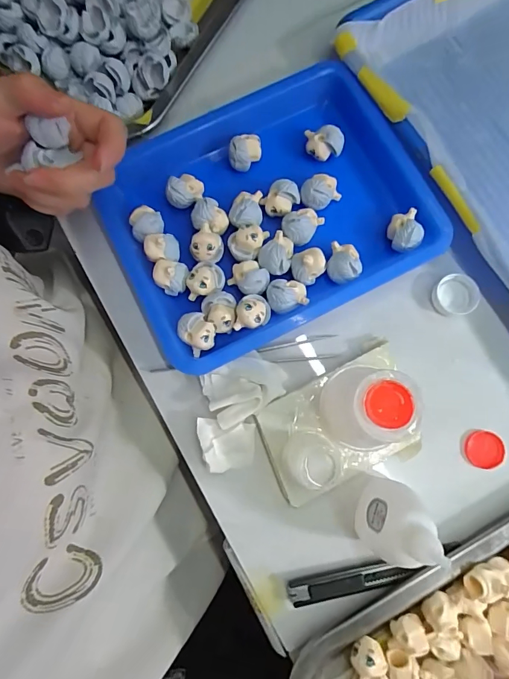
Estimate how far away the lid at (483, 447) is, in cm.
27.6
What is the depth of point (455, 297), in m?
0.29
